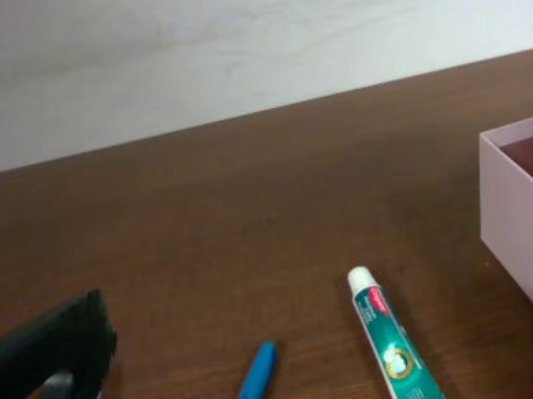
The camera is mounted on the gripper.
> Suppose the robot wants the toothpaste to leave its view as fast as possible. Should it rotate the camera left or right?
left
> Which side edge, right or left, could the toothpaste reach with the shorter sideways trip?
right
